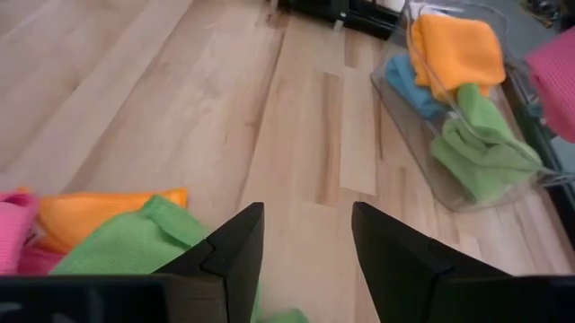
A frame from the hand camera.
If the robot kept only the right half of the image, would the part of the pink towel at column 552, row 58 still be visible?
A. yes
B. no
A
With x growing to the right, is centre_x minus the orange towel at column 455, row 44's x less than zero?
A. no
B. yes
B
